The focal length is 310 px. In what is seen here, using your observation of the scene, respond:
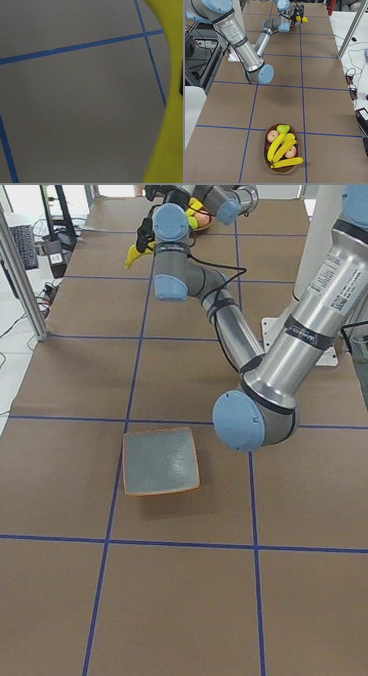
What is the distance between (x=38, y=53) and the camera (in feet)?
1.817

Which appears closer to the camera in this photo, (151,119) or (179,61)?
(179,61)

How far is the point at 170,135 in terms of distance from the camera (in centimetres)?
17.9

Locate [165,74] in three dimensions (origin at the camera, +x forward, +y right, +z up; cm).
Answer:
(75.4, 18.5, 4.3)

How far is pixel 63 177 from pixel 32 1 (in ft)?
1.045

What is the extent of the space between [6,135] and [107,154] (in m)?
0.206

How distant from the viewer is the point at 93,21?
2.098 ft

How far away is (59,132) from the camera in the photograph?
55.7 centimetres

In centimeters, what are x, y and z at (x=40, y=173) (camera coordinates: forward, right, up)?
(52.6, -8.3, -13.5)

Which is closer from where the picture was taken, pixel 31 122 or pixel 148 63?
pixel 31 122

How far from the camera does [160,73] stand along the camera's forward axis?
0.743 meters

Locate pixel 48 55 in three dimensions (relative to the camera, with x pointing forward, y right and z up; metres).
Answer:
(0.566, -0.078, 0.067)

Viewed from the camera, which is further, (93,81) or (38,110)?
(93,81)

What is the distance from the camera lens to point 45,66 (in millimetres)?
559

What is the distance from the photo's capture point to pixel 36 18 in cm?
56.1

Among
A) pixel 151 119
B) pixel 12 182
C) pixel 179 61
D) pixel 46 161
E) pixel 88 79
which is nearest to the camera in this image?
pixel 179 61

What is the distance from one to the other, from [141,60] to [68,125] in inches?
9.88

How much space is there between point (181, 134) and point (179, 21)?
0.065m

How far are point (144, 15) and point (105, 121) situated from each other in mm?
291

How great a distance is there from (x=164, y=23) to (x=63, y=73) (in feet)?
1.360

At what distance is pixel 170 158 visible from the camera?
7.07 inches

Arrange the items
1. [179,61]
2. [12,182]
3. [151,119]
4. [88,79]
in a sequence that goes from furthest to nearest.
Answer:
[151,119]
[88,79]
[12,182]
[179,61]

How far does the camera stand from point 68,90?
1.907 ft
